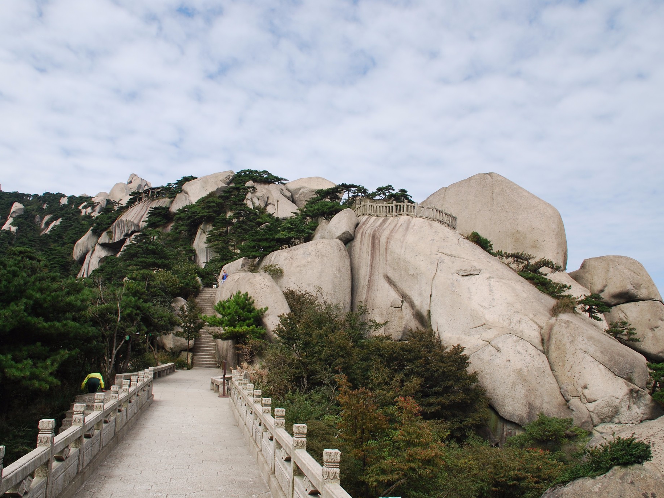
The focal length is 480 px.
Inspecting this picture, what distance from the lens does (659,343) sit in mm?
22516

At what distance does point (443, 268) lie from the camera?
21.6 meters

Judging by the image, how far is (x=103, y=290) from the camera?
20.6 m

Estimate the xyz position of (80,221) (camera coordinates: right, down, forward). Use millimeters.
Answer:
(-32776, -3634, 61321)

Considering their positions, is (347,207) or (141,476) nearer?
(141,476)

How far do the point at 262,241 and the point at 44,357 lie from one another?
1733cm

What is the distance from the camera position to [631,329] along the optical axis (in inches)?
816

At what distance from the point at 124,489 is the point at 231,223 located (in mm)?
34650

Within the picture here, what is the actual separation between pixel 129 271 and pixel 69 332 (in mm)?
23145

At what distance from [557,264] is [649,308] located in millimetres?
4539

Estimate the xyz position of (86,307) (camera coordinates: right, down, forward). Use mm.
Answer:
(-6890, 1635, 13257)

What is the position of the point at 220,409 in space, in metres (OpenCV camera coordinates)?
(-3.56, 5.10, 15.07)

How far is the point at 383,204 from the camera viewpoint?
25.7m

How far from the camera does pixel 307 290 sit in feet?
77.9

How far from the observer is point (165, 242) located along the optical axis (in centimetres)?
4419

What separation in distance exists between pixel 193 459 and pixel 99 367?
9.88 m

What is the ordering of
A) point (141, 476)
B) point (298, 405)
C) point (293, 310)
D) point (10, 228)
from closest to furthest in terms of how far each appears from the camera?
point (141, 476) < point (298, 405) < point (293, 310) < point (10, 228)

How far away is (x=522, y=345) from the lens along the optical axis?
58.9ft

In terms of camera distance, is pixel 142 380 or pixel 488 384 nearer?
pixel 142 380

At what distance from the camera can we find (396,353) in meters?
17.2

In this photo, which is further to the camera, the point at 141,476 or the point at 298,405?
the point at 298,405

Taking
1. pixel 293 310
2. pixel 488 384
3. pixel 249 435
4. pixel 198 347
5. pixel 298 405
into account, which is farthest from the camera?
pixel 198 347

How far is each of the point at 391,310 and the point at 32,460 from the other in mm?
18736
